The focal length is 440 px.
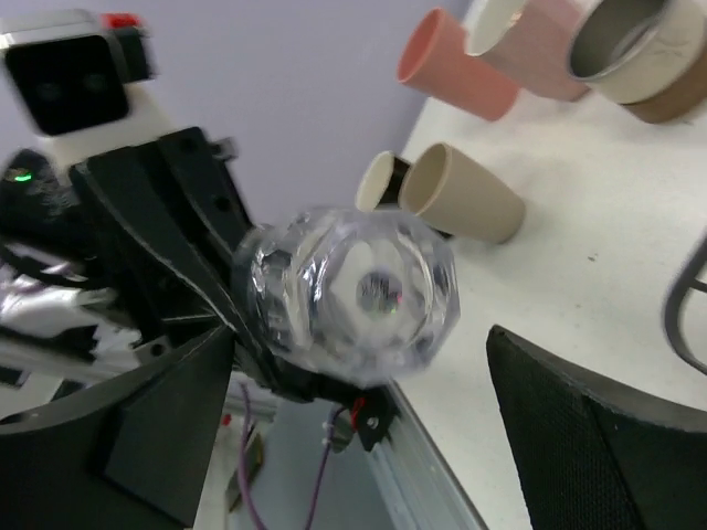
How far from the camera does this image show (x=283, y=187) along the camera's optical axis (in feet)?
2.524

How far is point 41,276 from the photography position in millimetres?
224

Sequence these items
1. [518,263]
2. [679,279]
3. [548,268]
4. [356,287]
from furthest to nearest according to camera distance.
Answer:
[518,263] > [548,268] > [679,279] > [356,287]

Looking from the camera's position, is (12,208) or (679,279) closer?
(679,279)

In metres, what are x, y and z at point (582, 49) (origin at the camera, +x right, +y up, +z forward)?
(0.164, 0.166, 0.319)

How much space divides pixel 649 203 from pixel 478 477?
0.839ft

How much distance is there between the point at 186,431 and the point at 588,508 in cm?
9.1

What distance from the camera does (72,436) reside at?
67 millimetres

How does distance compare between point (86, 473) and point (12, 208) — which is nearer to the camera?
point (86, 473)

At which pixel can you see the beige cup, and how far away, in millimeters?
(458,193), 383 millimeters

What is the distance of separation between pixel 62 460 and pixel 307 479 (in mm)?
673

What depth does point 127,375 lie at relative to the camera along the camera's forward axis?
0.096 m

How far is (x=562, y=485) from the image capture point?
0.091 m

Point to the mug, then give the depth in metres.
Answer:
[381, 182], 0.487 metres

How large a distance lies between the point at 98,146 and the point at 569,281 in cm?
33.3

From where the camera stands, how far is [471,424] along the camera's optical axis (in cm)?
39.7

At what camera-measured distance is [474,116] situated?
57.7 centimetres

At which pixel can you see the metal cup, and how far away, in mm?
(635, 50), 264 mm

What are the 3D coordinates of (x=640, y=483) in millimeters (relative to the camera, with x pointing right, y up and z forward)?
(42, -32, 65)

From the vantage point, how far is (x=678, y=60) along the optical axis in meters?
0.269
